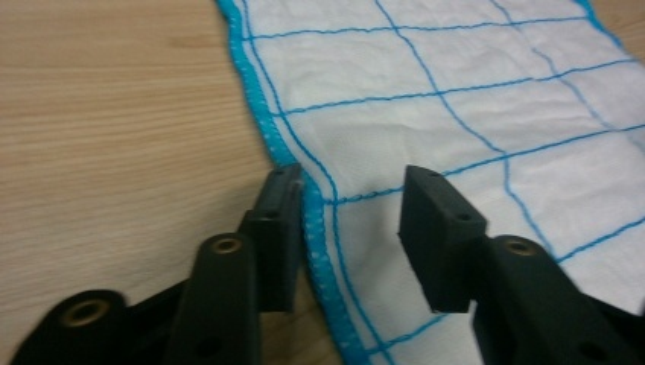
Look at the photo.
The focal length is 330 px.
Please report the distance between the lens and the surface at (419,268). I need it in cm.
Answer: 8.5 centimeters
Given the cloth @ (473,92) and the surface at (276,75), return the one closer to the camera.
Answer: the surface at (276,75)
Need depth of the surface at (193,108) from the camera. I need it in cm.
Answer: 12.4 centimeters
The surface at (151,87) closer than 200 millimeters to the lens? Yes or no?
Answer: yes
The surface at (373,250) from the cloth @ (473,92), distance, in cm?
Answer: 10.9 centimeters
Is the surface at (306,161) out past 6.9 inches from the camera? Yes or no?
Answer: no
